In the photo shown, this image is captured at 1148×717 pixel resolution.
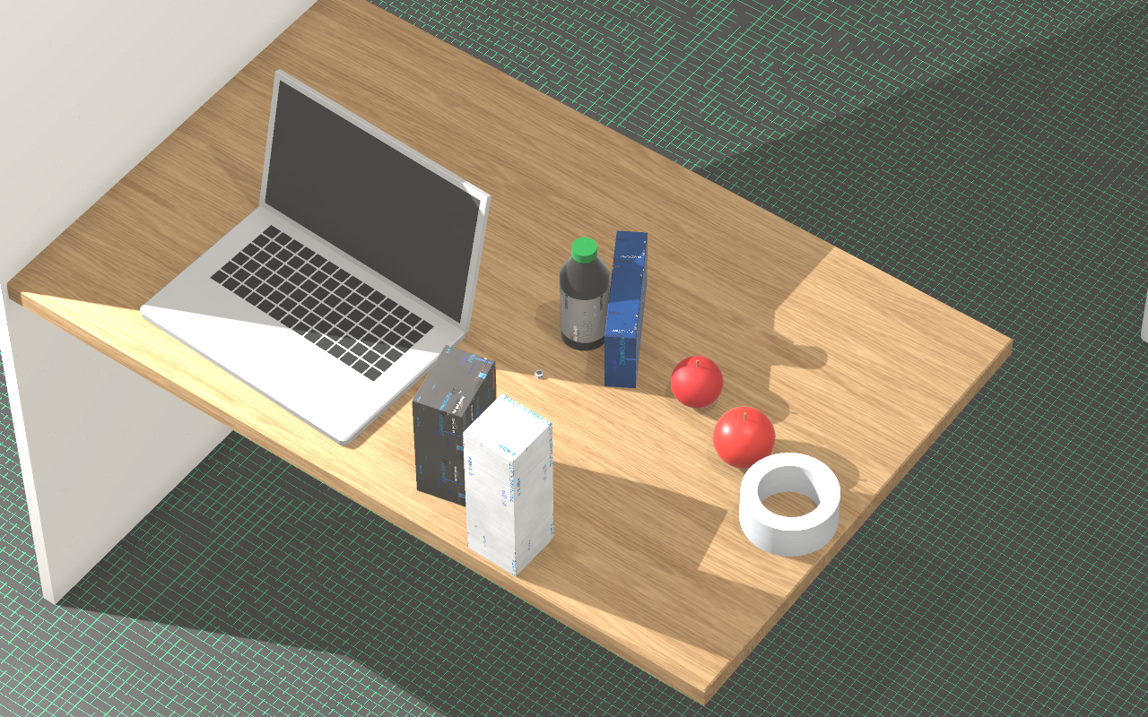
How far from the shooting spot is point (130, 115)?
4986mm

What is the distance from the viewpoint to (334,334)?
191.04 inches

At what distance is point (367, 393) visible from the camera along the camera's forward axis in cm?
479.4

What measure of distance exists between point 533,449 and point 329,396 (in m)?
0.385

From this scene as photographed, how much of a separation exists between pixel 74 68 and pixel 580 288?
66.3 cm

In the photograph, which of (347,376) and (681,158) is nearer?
(347,376)

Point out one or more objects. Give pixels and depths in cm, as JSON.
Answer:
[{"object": "box", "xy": [625, 309], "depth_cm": 477.1}]

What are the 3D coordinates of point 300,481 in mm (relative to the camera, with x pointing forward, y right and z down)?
(5543, -376, 169)

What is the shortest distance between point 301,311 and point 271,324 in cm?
4.1

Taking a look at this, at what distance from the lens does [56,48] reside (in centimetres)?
477.5

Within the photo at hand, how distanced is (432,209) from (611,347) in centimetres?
27.1

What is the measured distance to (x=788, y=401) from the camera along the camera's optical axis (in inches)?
188.90

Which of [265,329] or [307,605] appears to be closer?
[265,329]

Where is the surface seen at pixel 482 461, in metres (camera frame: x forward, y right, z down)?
(4.510, -0.102, 0.115)

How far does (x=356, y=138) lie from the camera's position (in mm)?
4827

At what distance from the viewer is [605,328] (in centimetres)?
475.2

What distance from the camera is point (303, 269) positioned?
492.1cm

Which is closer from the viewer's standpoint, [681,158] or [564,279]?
[564,279]
